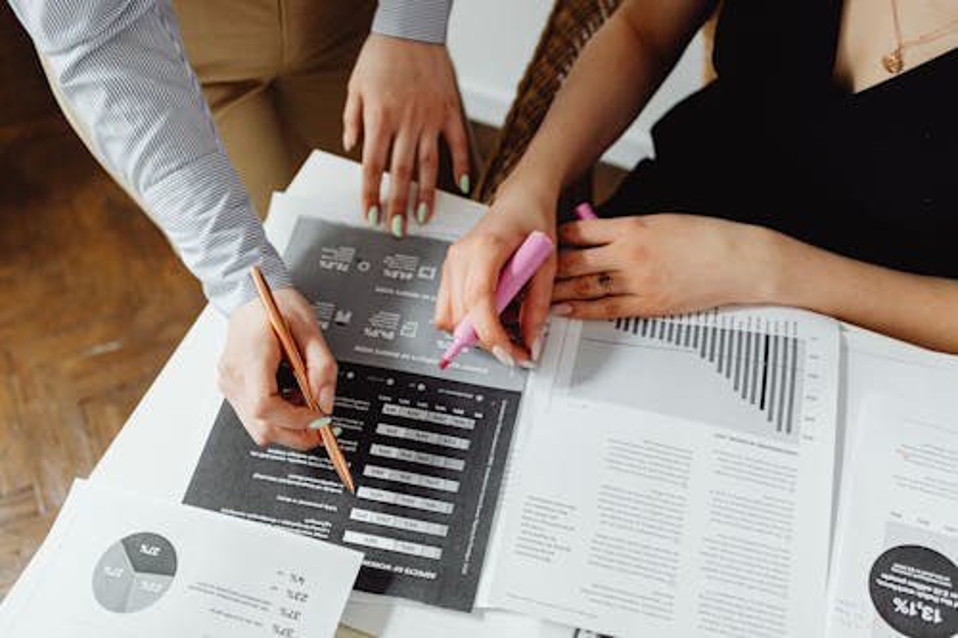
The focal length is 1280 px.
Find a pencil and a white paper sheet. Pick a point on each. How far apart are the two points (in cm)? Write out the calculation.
Pencil: pixel (301, 376), depth ≈ 81.5 cm
White paper sheet: pixel (679, 479), depth ≈ 79.2 cm
Gap across the image ≈ 24.6 cm
Depth gap = 81.5 − 79.2 = 2.3 cm
Total distance = √(gap across the image² + depth gap²) = √(24.6² + 2.3²) = 24.7 cm
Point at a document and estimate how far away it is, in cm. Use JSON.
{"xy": [380, 424], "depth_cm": 82.3}
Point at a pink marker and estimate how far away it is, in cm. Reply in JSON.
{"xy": [504, 288], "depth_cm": 85.1}
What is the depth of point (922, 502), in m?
0.780
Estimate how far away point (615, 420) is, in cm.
81.5
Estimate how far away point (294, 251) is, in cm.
90.5
